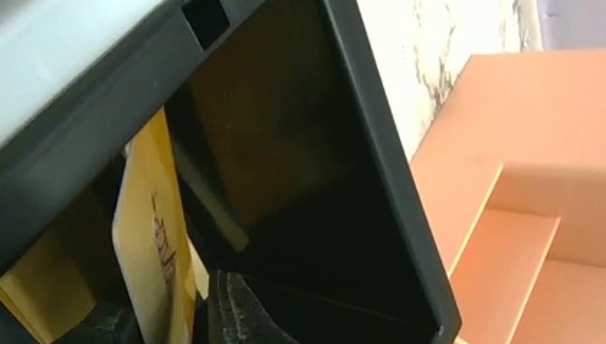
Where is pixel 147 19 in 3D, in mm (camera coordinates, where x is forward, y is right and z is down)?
(82, -21, -20)

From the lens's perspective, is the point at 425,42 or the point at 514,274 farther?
the point at 425,42

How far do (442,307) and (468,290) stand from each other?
0.12 meters

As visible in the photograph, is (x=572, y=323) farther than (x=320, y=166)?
Yes

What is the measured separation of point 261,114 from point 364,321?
2.76 inches

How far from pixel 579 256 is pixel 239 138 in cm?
21.3

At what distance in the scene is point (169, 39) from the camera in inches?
3.30

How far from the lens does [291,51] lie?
0.406ft

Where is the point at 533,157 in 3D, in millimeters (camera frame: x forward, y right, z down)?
(282, 96, -6)

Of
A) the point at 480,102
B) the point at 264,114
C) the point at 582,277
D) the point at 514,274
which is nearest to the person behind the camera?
the point at 264,114

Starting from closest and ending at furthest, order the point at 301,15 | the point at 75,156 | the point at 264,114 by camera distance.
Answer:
the point at 75,156 < the point at 301,15 < the point at 264,114

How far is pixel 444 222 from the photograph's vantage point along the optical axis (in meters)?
0.28

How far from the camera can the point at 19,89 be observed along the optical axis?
0.225 ft

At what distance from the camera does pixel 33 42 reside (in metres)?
0.07

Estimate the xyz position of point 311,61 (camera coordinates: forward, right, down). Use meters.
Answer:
(0.123, 0.001, -0.021)

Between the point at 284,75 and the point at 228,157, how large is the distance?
0.113 ft

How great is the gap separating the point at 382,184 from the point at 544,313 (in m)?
0.19

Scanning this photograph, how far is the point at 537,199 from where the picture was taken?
289mm

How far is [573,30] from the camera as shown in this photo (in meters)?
0.43

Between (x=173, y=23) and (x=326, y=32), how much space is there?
0.04 m

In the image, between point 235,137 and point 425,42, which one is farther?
point 425,42

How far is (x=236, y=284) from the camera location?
13.2 cm

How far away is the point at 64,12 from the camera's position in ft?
0.24
